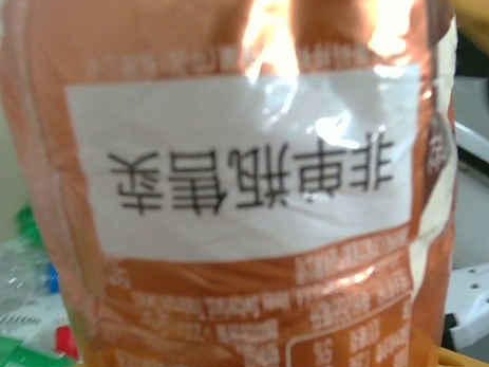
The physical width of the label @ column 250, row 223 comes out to 2.1 cm.
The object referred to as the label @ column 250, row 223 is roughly 4.2 cm long.
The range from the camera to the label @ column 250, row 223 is 5.0 cm.
